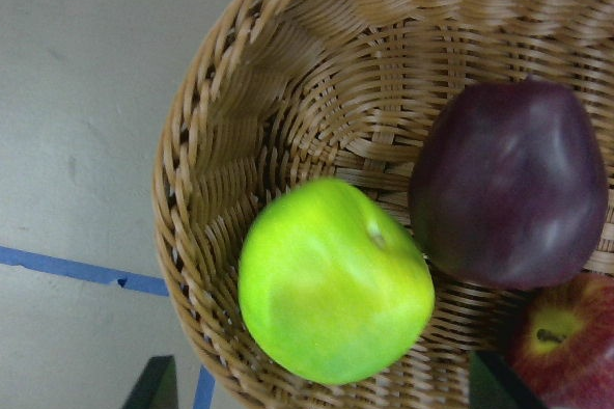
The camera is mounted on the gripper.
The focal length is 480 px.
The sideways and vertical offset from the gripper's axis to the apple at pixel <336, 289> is 9 millimetres to the right and 16 millimetres up.
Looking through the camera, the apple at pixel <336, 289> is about 189 millimetres away.
